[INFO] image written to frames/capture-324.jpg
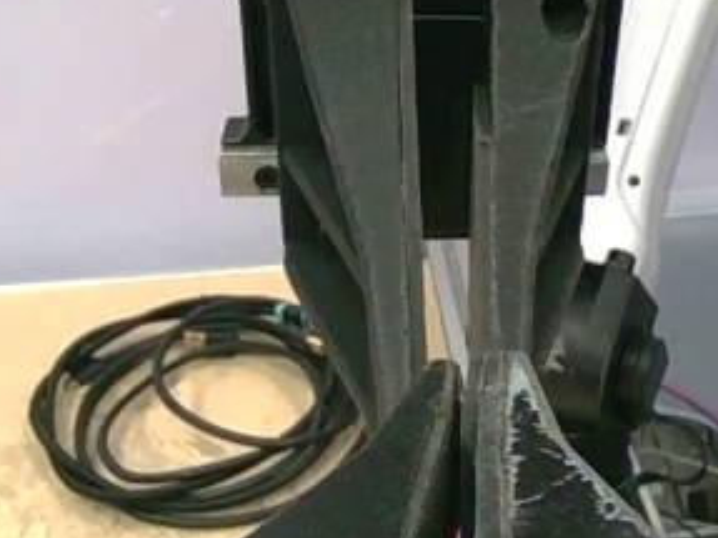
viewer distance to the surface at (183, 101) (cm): 75.6
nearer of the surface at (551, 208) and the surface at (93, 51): surface at (551, 208)
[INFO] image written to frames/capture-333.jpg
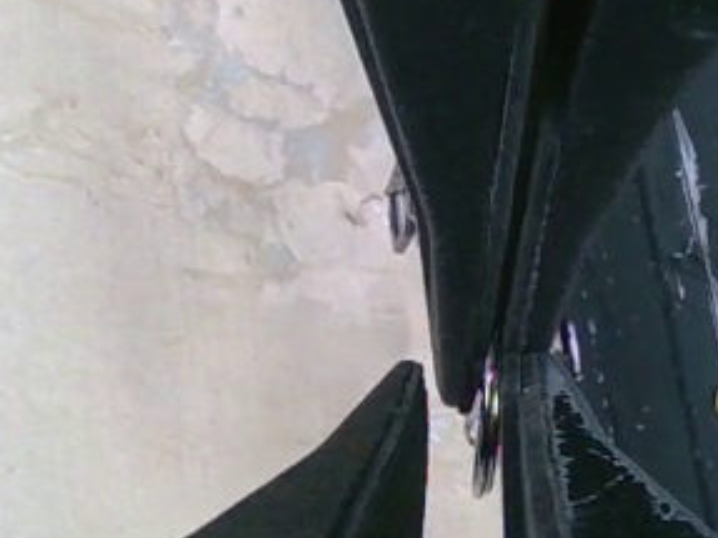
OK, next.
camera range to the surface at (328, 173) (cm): 43.2
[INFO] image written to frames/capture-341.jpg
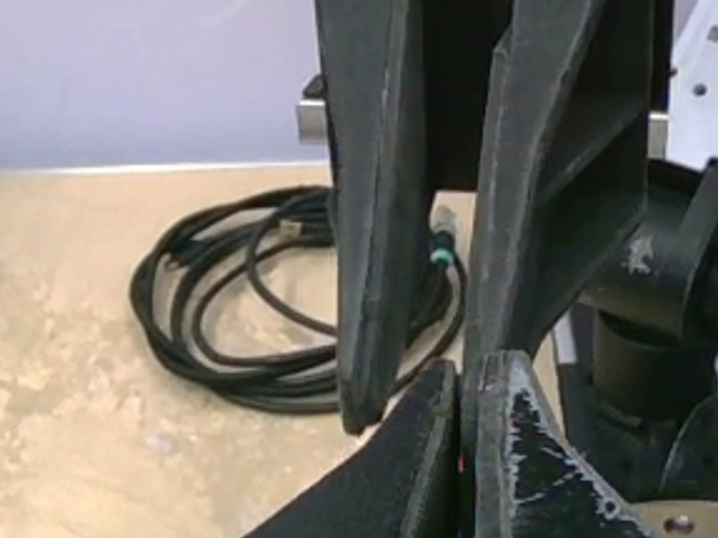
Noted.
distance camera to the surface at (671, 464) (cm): 50.5
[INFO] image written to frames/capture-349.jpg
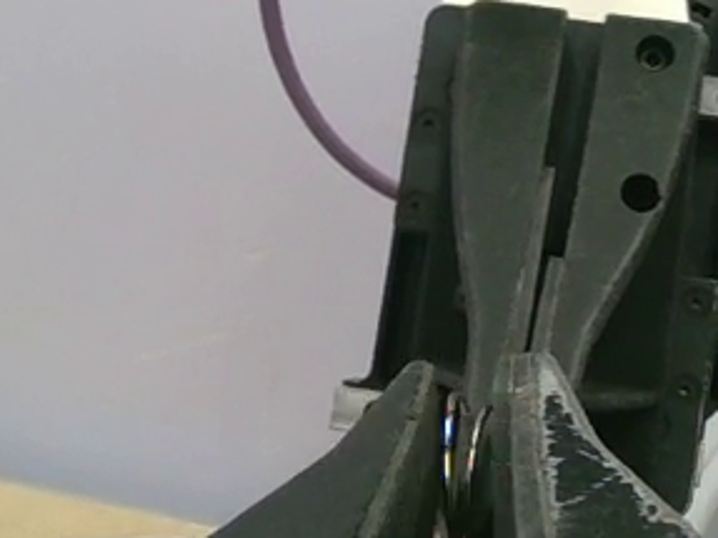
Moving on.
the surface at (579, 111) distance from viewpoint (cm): 20.8
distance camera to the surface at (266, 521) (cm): 9.3
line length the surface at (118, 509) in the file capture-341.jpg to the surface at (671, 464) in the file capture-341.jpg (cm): 26.4
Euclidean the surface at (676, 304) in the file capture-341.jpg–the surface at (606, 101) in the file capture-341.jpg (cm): 26.8
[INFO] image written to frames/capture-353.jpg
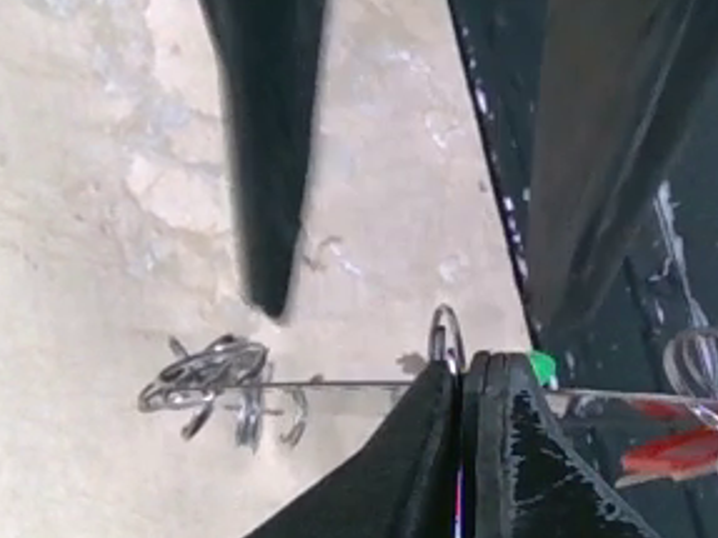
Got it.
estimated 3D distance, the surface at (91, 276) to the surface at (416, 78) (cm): 14.1
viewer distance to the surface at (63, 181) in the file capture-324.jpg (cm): 78.6
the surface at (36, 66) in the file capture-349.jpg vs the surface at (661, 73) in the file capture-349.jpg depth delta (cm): 51.9
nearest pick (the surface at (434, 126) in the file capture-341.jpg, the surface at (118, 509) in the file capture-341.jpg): surface at (434, 126) in the file capture-341.jpg
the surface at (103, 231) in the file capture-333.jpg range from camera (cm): 42.6
